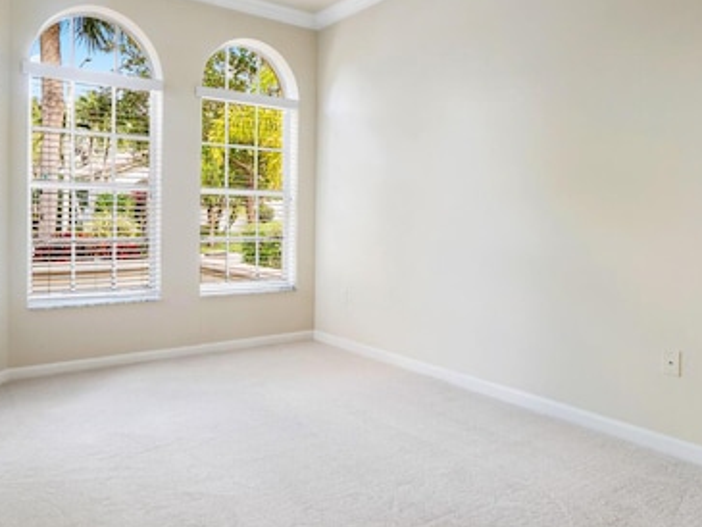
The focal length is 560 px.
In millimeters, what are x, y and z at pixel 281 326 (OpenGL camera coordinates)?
(-629, -537, -4950)

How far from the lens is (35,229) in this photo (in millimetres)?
3580

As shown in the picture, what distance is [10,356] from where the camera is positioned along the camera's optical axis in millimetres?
3515

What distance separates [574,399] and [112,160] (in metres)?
3.32

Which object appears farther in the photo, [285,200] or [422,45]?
[285,200]

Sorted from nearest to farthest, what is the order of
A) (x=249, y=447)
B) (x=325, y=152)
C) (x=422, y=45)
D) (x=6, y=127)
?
(x=249, y=447) < (x=6, y=127) < (x=422, y=45) < (x=325, y=152)

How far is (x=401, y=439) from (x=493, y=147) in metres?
1.87

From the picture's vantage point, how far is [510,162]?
3.59 metres

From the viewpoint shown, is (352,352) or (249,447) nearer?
(249,447)

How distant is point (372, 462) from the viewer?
271 cm

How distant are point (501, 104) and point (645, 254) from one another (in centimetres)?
121

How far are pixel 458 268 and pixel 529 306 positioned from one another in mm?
558

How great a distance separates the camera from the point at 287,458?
268cm

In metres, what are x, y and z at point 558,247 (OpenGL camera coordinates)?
(1.13, 0.11, -3.39)

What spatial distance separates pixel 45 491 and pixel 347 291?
2.97 m

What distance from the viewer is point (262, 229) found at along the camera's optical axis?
16.0 feet

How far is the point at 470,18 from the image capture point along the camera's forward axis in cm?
373

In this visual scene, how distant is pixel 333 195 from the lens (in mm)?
4886

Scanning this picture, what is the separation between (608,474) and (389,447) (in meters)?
0.94

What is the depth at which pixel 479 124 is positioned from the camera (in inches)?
147

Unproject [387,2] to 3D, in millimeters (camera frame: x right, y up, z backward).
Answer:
(265, 2007, -4285)

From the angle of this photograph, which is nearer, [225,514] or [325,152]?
[225,514]

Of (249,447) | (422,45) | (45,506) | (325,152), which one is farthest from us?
(325,152)
